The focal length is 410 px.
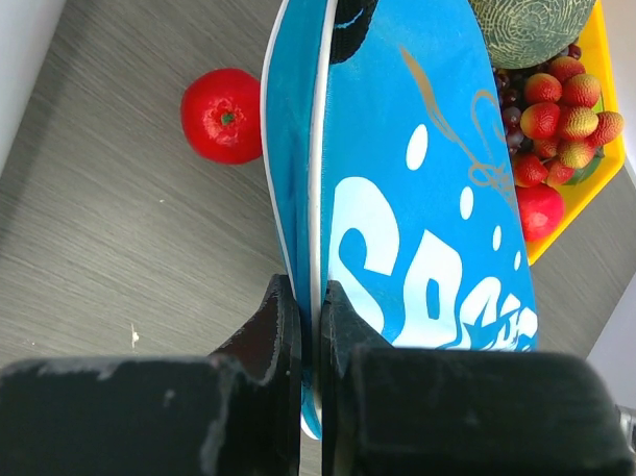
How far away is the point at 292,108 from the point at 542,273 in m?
0.665

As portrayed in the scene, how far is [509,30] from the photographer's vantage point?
0.360 metres

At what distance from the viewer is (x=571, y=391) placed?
0.116 feet

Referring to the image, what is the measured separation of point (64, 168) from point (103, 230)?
2.24 inches

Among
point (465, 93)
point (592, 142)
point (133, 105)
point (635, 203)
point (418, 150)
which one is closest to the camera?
point (418, 150)

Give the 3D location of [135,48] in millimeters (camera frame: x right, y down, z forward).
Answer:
(-145, -150, 320)

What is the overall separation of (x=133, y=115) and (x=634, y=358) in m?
0.935

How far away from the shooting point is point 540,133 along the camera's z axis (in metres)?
0.447

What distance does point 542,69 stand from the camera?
47.7 centimetres

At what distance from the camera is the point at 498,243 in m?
0.287

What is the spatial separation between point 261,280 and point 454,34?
0.965 ft

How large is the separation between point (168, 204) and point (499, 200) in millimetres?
267

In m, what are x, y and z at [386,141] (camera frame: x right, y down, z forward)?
(0.028, -0.040, 0.168)

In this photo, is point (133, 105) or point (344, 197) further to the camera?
point (133, 105)

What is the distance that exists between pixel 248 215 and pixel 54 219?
160 mm

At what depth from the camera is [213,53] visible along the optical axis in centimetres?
34.9

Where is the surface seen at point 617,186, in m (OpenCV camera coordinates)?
(0.534, -0.091, 0.720)

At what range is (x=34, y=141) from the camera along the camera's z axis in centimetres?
30.3

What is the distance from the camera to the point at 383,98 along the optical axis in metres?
0.162

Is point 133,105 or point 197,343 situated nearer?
point 133,105

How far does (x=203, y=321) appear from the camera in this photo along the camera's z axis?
399 mm

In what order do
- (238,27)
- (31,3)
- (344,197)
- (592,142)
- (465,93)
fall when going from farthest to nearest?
(592,142)
(238,27)
(31,3)
(465,93)
(344,197)

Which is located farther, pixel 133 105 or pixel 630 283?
pixel 630 283
